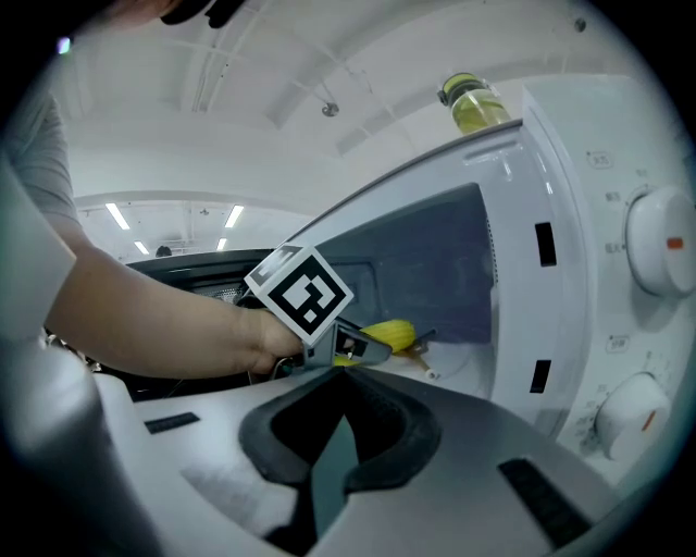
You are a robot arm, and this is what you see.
| depth gap the spot at (255, 178) vs the spot at (409, 185) | 69 inches. |
| the spot at (269, 136) distance from lens | 74 inches. |
| nearer the camera, the spot at (300, 267) or the spot at (343, 215) | The spot at (300, 267). |
| the spot at (293, 317) z distance from camera | 5 inches. |
| the spot at (269, 136) / the spot at (293, 317) distance | 121 inches. |
| sensor-to-spot at (333, 307) distance | 6 inches. |
